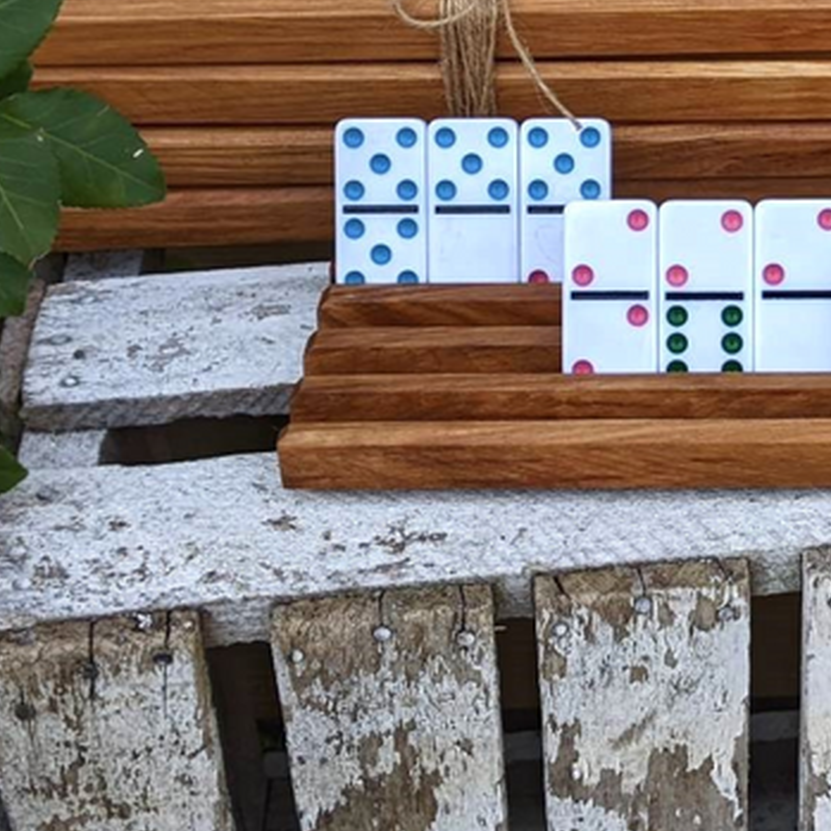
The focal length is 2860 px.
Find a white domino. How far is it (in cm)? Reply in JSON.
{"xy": [610, 289], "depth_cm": 74.6}
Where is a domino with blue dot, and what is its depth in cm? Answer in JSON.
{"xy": [379, 201], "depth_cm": 77.3}
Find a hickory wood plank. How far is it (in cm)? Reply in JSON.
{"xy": [822, 458], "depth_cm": 73.1}
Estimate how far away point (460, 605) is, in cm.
70.5
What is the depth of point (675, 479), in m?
0.735
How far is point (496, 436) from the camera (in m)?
0.732
